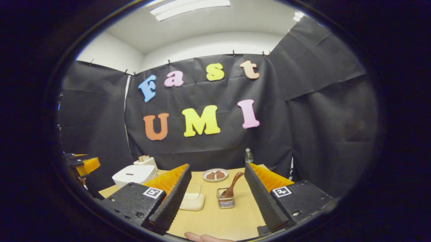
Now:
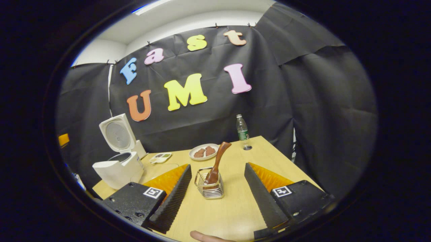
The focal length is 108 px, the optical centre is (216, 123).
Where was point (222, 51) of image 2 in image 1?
[237, 85]
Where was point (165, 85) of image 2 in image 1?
[183, 112]
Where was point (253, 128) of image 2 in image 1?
[257, 157]
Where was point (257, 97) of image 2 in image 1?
[263, 131]
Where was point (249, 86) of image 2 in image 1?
[257, 122]
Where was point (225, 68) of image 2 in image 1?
[238, 103]
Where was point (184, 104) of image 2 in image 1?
[199, 132]
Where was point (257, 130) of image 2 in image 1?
[261, 160]
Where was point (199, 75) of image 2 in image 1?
[215, 107]
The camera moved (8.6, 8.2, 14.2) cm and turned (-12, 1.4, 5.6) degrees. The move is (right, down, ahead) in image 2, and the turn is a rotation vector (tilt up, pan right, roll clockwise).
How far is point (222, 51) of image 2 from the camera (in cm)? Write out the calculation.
In image 1: (237, 85)
Lens distortion: too large to triangulate
Depth ≈ 78.4 cm
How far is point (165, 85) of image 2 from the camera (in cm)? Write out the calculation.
In image 1: (183, 112)
Lens distortion: too large to triangulate
Depth ≈ 83.6 cm
